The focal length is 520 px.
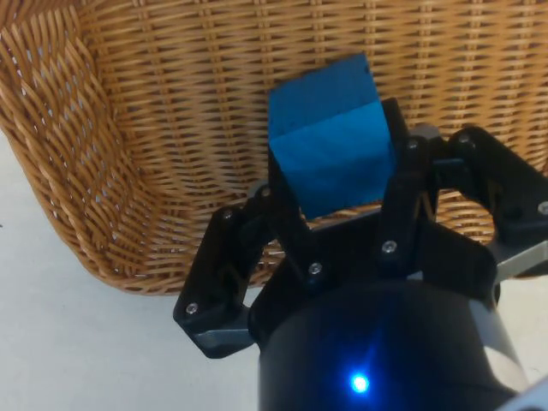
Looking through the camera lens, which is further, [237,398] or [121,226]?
[237,398]

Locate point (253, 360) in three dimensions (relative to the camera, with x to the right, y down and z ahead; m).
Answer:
(-0.020, 0.129, 0.459)

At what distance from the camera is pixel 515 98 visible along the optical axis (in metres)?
0.273

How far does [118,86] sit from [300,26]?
98mm

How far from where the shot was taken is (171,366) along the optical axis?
18.31 inches

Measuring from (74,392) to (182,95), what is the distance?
0.350 meters

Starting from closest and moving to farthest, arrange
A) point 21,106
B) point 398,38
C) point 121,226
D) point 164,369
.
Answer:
point 21,106 → point 398,38 → point 121,226 → point 164,369

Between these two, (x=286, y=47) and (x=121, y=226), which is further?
(x=121, y=226)

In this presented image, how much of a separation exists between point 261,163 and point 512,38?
0.142 m

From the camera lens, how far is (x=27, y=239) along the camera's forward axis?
36.5 centimetres

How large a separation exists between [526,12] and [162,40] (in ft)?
0.565

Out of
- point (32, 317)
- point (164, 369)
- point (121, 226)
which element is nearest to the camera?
point (121, 226)

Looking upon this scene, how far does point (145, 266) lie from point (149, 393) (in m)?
0.238

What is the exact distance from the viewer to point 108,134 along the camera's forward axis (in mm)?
279

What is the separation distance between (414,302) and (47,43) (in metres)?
0.200

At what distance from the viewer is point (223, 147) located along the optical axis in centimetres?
29.3

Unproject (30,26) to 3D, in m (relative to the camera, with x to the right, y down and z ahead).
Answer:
(-0.104, -0.080, 0.224)

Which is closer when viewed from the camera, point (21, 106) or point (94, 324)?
point (21, 106)

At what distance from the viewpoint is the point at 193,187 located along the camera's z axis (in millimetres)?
314

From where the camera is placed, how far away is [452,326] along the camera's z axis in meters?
0.113

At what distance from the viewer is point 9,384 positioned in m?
0.485

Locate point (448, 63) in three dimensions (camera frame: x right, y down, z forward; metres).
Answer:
(0.086, -0.075, 0.261)

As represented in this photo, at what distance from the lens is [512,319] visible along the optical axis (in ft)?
1.371
